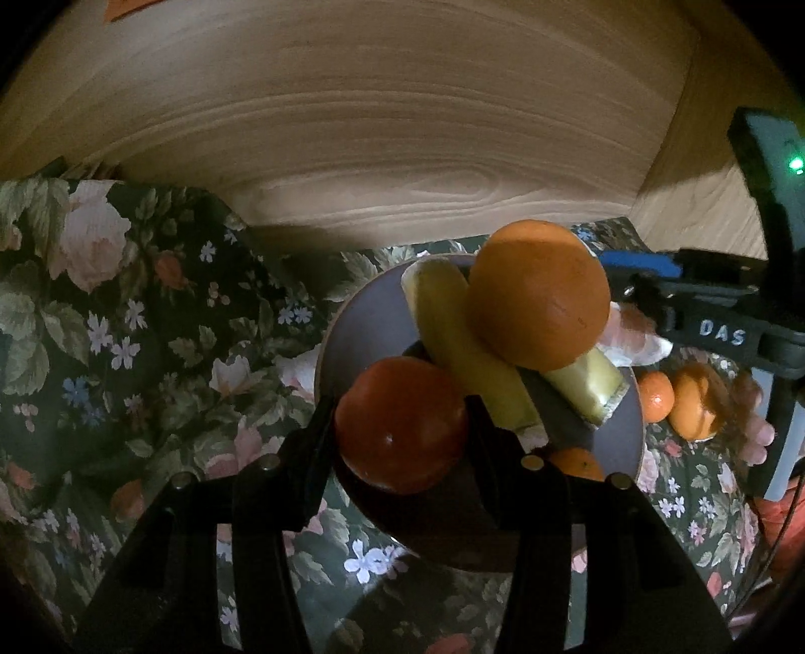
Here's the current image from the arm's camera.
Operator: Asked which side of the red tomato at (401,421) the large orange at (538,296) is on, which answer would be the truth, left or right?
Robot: right
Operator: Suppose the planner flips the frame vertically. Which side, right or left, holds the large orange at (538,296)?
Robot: right
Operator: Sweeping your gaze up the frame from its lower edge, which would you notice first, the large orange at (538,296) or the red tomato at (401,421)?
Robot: the red tomato
